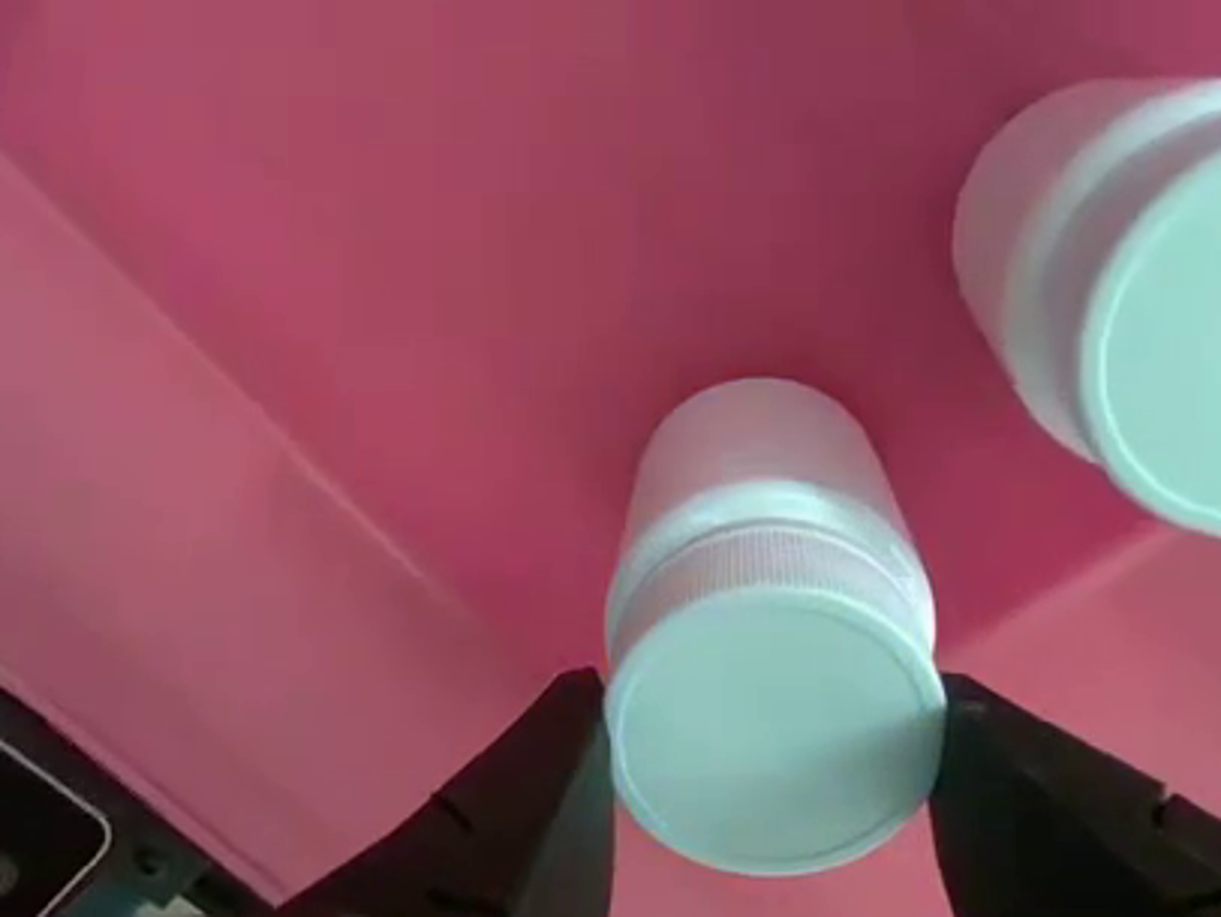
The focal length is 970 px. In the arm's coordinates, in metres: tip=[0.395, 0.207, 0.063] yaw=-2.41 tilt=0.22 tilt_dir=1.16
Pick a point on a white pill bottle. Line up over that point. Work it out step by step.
White pill bottle: pixel (762, 587)
Going straight down, the gripper lands at: (782, 704)
Error right in the image ≈ -0.002 m
Error up in the image ≈ 0.019 m
Image right, in the arm's axes = (cos(yaw), sin(yaw)) = (cos(-2.41), sin(-2.41)) = (-0.744, -0.668)
Image up, in the arm's axes = (-sin(yaw), cos(yaw)) = (0.668, -0.744)
Move = error right * image right + error up * image up = -0.002 * (-0.744, -0.668) + 0.019 * (0.668, -0.744) = (0.014, -0.013) m
New position = tip + move = (0.395, 0.207) + (0.014, -0.013) = (0.409, 0.194) m
Distance to move = sqrt(0.014^2 + (-0.013)^2) = 0.019 m
Lined up before moving (within 0.02 m)? 0.019 < 0.02, so yes
